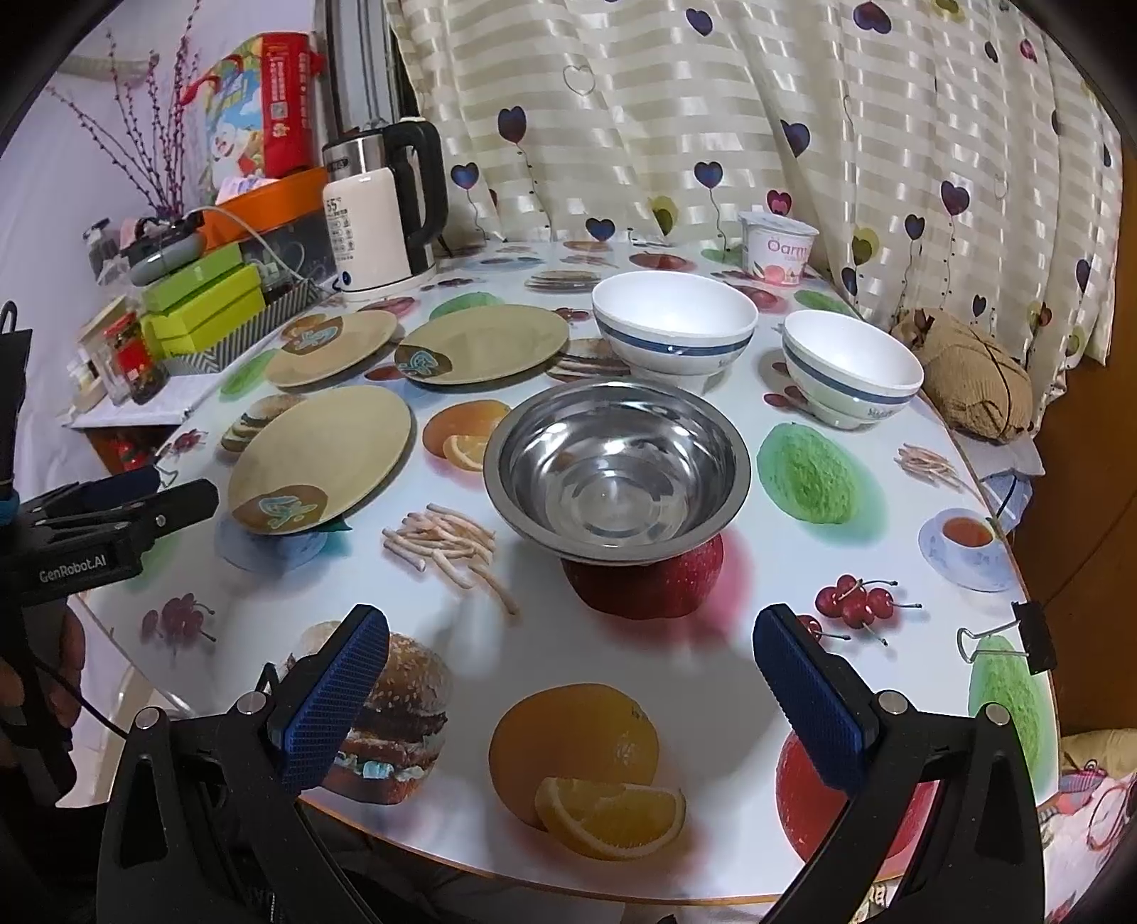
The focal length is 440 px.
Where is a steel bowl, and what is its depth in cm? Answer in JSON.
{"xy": [617, 478], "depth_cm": 23.9}
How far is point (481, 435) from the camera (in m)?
0.28
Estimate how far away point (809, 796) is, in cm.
11.9
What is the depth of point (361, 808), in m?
0.12
